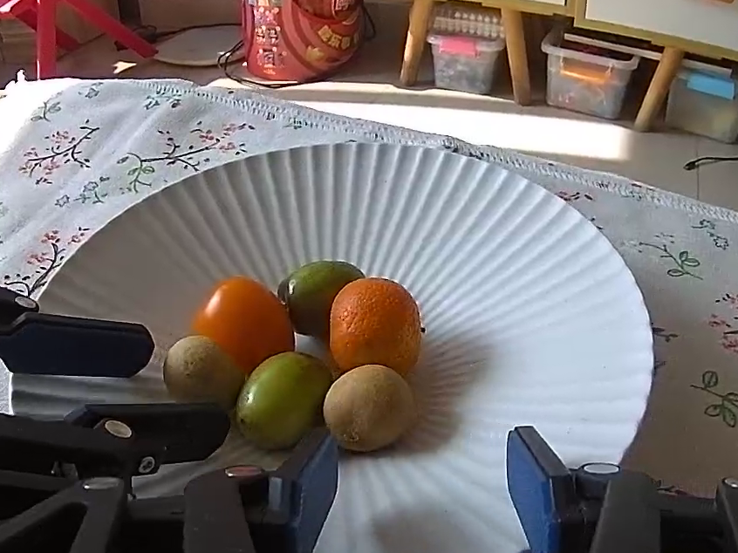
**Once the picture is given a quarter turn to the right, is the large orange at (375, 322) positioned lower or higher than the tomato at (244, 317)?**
lower

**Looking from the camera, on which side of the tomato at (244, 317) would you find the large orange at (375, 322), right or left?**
right

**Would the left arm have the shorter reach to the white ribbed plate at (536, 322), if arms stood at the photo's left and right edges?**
no

